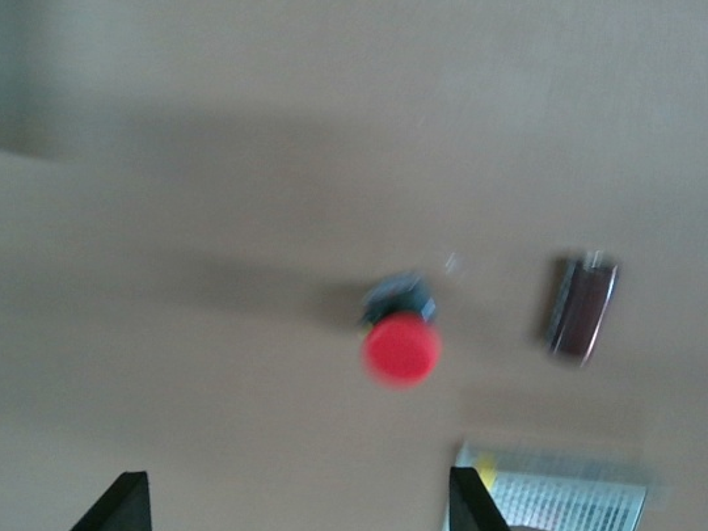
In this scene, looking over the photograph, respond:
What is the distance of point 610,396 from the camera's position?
1.141 feet

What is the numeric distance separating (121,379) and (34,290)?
0.087 meters

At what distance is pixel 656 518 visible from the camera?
379mm

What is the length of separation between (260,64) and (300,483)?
0.301 m

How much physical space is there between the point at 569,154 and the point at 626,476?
0.749 feet

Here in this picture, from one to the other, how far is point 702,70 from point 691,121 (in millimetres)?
26

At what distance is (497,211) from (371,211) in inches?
2.98

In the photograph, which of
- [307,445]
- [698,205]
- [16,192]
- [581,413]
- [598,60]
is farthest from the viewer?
[307,445]

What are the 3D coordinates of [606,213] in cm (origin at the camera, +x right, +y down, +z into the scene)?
(14.9, -3.1, 30.7)

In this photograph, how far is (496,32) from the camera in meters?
0.279

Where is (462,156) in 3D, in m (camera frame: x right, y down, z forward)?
(0.063, -0.063, 0.301)

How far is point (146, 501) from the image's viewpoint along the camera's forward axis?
0.142 metres

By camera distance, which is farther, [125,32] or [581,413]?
[581,413]

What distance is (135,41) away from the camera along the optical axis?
290 mm

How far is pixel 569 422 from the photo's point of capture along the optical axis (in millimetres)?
356

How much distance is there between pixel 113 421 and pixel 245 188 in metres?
0.217

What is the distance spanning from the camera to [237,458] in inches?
15.14

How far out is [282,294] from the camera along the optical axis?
13.26 inches

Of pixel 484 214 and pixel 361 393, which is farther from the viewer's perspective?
pixel 361 393

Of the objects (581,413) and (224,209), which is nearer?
(224,209)

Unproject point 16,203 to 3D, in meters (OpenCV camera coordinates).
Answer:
(-0.222, -0.041, 0.326)

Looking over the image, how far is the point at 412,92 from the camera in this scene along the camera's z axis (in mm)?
291

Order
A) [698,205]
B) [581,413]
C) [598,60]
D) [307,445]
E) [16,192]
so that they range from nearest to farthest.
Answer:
[598,60], [698,205], [16,192], [581,413], [307,445]
